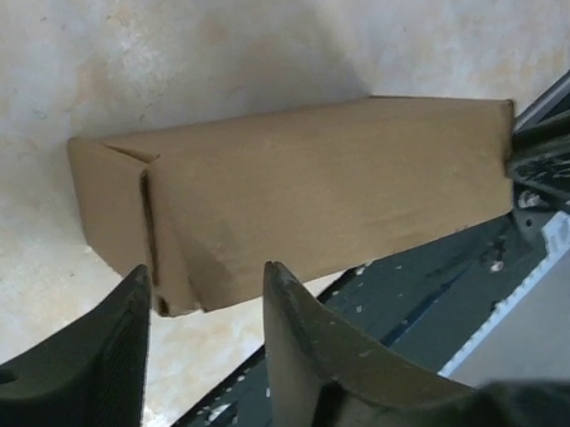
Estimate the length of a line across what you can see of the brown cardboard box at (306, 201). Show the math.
Real size ≈ 18.7 cm
Edge pixels: (84, 232), (504, 175)
Size in the image = sqrt((504 - 84)^2 + (232 - 175)^2) = 424 px
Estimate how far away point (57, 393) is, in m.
0.062
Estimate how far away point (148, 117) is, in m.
0.261
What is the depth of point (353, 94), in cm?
31.5
